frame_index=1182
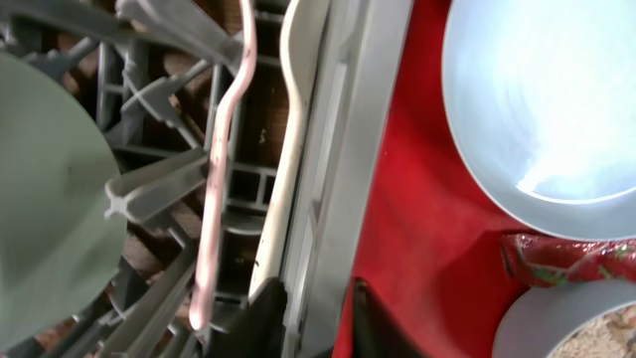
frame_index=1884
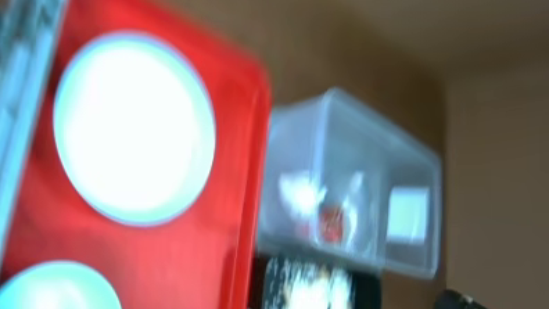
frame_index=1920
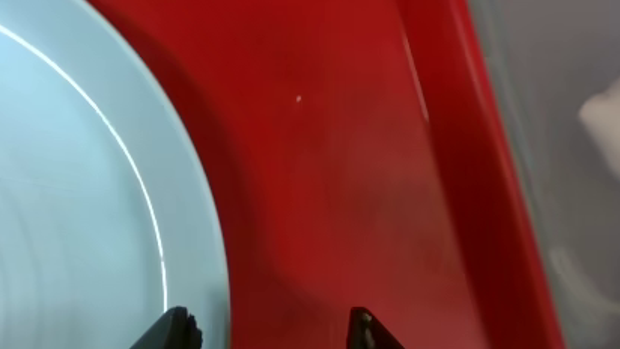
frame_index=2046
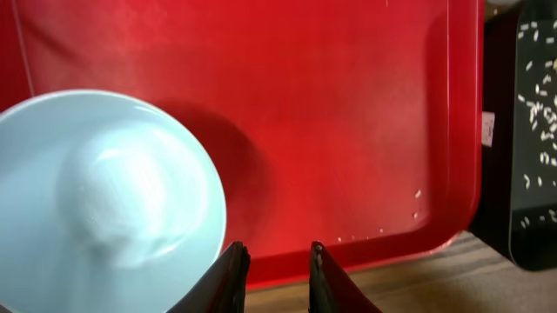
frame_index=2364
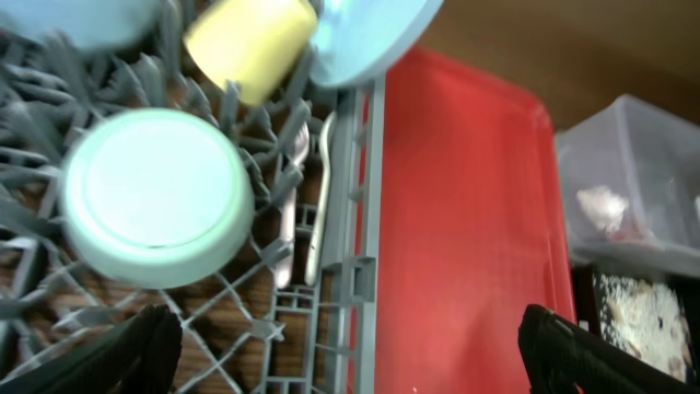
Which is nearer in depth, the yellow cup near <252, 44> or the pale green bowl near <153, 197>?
Going with the pale green bowl.
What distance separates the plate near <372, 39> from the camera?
It's 27.6 cm away.
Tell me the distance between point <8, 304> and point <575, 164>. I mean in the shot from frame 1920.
17.2 cm
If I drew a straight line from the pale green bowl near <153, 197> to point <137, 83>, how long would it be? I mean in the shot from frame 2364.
Estimated: 13.8 cm.
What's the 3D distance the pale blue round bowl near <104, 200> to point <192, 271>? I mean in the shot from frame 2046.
~7.0 cm
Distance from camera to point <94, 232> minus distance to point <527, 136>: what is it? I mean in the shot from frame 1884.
Just about -52.3 cm.
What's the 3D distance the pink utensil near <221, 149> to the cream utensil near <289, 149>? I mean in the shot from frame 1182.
2.9 cm
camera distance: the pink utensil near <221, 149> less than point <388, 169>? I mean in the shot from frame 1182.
yes
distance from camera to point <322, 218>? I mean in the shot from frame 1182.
About 8.0 cm from the camera.
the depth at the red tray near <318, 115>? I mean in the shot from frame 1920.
About 14.4 cm.
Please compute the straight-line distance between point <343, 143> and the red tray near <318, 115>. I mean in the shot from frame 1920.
Somewhere around 1.1 cm.
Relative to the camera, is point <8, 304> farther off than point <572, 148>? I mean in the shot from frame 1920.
no
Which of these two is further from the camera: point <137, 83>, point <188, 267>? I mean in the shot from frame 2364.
It's point <137, 83>.
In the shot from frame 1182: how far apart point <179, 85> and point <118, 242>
Roughly 7.3 cm.
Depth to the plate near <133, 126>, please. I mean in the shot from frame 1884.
The plate near <133, 126> sits about 44.6 cm away.
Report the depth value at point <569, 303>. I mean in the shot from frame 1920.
15.9 cm, roughly.
